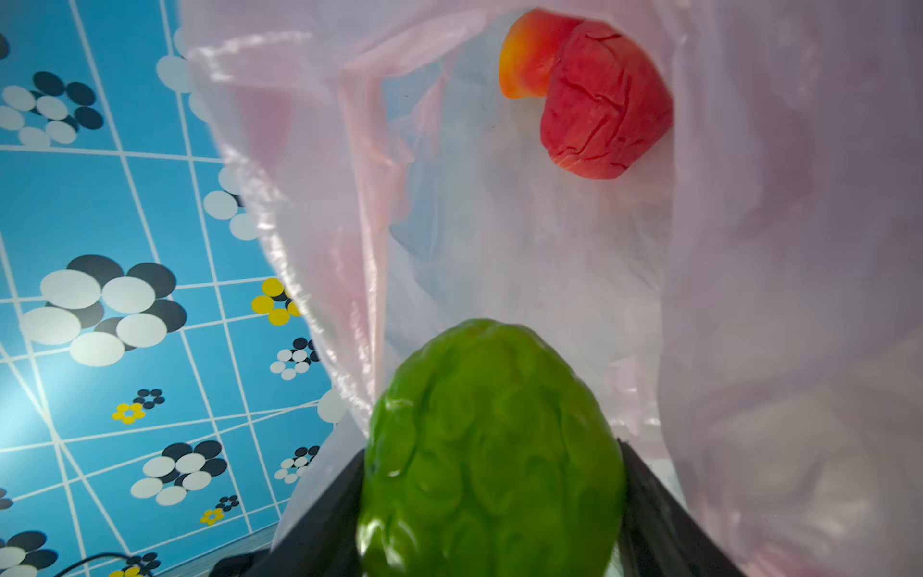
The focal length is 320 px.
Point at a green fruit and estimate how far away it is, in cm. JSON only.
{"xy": [495, 485], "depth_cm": 6.7}
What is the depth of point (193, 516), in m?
0.54
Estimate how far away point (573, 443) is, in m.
0.07
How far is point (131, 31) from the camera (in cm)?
34.9
